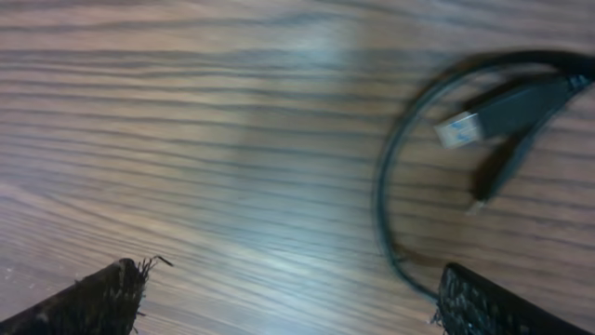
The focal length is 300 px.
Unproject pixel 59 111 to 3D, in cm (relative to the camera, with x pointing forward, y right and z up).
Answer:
(16.1, -12.7, 3.0)

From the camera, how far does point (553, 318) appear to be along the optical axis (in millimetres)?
61

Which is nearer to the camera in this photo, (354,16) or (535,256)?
(354,16)

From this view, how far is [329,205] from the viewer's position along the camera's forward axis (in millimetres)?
153

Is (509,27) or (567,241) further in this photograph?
(567,241)

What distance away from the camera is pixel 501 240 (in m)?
0.143

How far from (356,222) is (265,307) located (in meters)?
0.088

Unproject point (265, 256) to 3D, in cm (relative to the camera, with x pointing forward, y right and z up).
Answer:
(17.4, -1.7, -5.2)

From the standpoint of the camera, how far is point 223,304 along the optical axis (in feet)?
0.648

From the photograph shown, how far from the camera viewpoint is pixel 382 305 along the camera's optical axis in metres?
0.173

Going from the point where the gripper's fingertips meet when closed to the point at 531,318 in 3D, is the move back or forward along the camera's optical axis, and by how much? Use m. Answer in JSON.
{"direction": "back", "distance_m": 0.034}

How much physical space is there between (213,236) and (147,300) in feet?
0.279

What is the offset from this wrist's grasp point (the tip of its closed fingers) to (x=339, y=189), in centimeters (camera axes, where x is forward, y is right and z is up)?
(5.4, 2.2, 2.3)

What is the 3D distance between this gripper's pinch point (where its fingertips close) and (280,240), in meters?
0.074

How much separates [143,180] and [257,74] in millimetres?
91

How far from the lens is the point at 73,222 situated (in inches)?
7.64

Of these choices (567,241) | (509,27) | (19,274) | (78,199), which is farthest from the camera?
(19,274)

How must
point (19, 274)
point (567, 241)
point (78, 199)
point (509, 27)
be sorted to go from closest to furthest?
point (509, 27)
point (567, 241)
point (78, 199)
point (19, 274)

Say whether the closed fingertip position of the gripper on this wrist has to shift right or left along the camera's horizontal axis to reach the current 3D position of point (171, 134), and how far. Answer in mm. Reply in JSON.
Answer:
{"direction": "left", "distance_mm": 63}

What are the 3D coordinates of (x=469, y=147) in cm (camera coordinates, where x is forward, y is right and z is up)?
(12.9, 7.5, 0.8)

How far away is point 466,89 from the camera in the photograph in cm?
12.0

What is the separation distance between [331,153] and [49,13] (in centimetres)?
14.7

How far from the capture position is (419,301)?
0.548ft

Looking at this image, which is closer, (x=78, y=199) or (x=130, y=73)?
(x=130, y=73)

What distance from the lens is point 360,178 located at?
5.67 inches

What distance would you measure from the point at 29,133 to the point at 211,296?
145 mm

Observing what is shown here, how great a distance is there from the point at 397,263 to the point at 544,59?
0.110 meters
